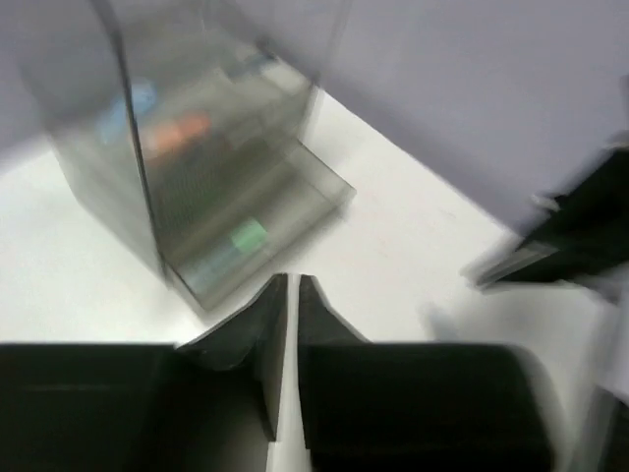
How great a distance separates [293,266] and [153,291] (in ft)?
0.533

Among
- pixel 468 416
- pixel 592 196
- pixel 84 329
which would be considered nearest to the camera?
pixel 468 416

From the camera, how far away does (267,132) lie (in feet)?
1.370

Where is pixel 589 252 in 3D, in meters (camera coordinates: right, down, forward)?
(0.189, 0.008, 0.256)

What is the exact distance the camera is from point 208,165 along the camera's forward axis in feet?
1.185

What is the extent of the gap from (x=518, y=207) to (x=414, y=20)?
323 millimetres

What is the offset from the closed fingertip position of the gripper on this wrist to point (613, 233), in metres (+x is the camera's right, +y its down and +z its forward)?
(0.201, -0.021, 0.094)

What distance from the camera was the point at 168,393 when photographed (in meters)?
0.038

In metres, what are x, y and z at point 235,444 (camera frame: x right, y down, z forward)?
(-0.012, 0.034, 0.064)

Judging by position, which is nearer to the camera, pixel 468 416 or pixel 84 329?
pixel 468 416

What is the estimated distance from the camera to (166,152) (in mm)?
367

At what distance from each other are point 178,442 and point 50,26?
19.44 inches

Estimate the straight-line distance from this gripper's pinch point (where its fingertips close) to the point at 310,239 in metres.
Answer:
0.354

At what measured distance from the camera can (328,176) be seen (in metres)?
0.566

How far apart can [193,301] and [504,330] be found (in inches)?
15.39

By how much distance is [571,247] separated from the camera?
0.853 ft

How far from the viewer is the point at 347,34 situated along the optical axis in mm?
617

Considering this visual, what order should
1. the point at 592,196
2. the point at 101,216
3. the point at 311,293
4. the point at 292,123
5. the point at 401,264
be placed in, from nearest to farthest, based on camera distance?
1. the point at 311,293
2. the point at 592,196
3. the point at 101,216
4. the point at 292,123
5. the point at 401,264

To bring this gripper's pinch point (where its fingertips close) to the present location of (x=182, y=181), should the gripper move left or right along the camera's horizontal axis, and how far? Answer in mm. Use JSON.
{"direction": "left", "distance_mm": 105}

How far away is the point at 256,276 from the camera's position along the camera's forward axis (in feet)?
1.506

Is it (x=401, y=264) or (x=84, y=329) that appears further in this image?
(x=401, y=264)

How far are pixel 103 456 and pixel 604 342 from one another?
0.662 metres

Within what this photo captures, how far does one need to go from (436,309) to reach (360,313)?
0.103 meters

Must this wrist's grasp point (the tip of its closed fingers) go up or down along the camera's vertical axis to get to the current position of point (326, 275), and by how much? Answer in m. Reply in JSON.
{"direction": "down", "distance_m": 0.028}

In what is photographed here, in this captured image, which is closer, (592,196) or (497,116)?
(592,196)

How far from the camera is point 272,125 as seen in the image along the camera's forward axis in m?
0.416

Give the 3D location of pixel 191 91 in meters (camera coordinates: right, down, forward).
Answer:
(-0.143, -0.182, 0.474)
